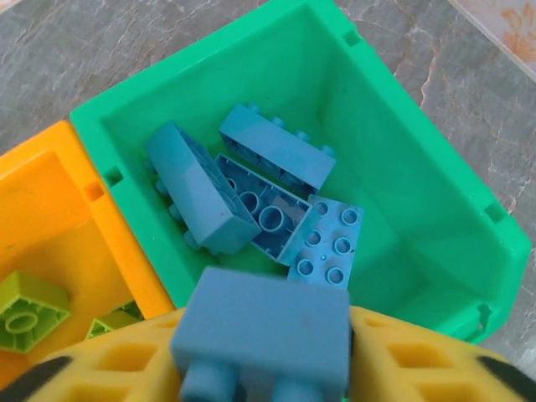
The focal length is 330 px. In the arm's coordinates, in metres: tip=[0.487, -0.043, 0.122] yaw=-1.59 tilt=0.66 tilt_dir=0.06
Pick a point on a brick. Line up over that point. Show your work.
Brick: at (261, 322)
Where the gripper would land: (272, 321)
Error right in the picture ~ 0.000 m
Error up in the picture ~ 0.004 m
Picture right, in the arm's axes = (cos(yaw), sin(yaw)) = (cos(-1.59), sin(-1.59)) = (-0.019, -1.000)
Picture up, in the arm's axes = (-sin(yaw), cos(yaw)) = (1.000, -0.019)
Move = error right * picture right + error up * picture up = 0.000 * (-0.019, -1.000) + 0.004 * (1.000, -0.019) = (0.004, 0.000) m
Goal = tip + move = (0.487, -0.043) + (0.004, 0.000) = (0.491, -0.043) m
Length of the move = sqrt(0.004**2 + 0.000**2) = 0.004 m
Lined up already (within 0.02 m)? 0.004 < 0.02, so yes
